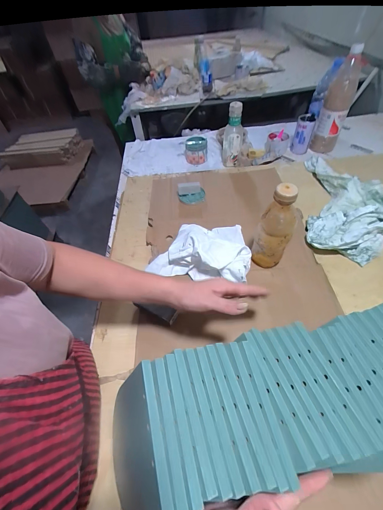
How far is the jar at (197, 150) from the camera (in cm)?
88.6
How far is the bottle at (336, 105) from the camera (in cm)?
77.0
